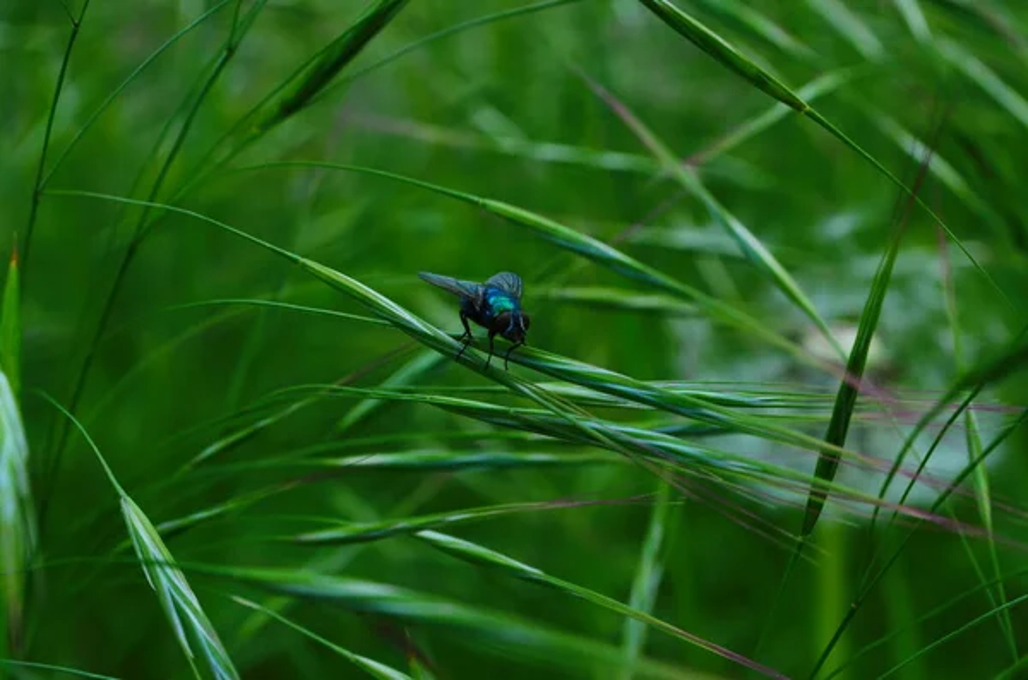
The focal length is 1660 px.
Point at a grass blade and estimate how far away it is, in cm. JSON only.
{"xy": [720, 214], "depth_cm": 15.1}
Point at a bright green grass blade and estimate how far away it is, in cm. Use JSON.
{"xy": [521, 357], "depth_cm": 12.5}
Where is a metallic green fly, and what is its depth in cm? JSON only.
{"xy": [489, 307], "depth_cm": 12.9}
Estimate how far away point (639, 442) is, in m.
0.12
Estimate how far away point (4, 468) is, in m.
0.12
